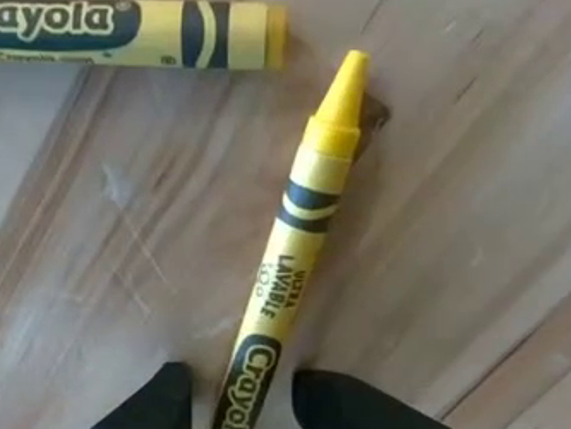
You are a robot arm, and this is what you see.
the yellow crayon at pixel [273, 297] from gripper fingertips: 2.8 cm.
